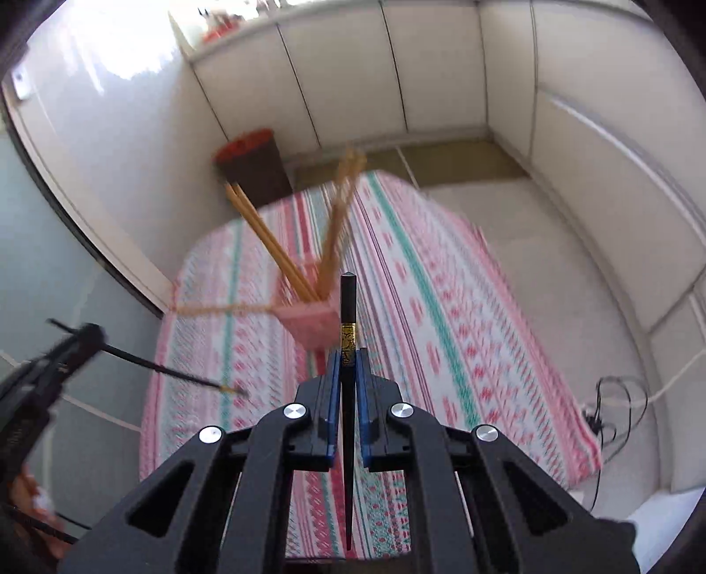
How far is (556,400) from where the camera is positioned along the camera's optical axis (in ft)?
0.760

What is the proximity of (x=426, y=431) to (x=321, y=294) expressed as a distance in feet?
0.824

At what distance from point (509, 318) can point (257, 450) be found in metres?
0.342

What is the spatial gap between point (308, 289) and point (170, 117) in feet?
2.884

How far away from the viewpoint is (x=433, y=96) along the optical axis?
90.5 centimetres

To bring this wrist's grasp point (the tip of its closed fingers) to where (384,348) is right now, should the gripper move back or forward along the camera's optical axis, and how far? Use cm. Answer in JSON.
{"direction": "forward", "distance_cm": 20.5}

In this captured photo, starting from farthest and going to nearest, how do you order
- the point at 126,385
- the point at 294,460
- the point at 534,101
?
1. the point at 534,101
2. the point at 126,385
3. the point at 294,460

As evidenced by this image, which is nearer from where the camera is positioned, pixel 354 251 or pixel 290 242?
pixel 354 251

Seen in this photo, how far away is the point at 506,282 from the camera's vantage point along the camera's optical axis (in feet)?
1.155

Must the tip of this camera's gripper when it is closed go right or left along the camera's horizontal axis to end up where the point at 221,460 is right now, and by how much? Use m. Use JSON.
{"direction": "left", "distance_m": 0.035}

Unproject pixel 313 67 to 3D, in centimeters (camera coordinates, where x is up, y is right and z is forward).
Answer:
(88.8, -13.9, 80.1)

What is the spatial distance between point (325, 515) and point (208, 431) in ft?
0.865

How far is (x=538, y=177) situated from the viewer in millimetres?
769

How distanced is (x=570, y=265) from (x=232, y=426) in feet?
2.916

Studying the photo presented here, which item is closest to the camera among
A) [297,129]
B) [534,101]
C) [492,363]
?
[492,363]

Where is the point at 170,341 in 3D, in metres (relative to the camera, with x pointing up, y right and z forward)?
(-0.094, -0.335, 0.429)

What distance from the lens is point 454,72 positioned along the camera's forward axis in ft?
2.620

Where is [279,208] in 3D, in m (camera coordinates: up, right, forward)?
(0.182, -0.151, 0.561)

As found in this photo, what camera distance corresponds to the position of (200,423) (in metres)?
0.322

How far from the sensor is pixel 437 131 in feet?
3.481

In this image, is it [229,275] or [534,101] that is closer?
[229,275]

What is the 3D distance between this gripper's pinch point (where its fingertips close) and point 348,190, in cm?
18.2

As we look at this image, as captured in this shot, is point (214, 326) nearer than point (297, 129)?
Yes

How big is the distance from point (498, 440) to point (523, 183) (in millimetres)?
1102

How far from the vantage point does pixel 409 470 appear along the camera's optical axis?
0.061 m

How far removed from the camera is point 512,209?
0.766m

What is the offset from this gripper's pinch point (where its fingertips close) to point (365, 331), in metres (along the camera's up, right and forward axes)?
(-0.016, 0.021, 0.225)
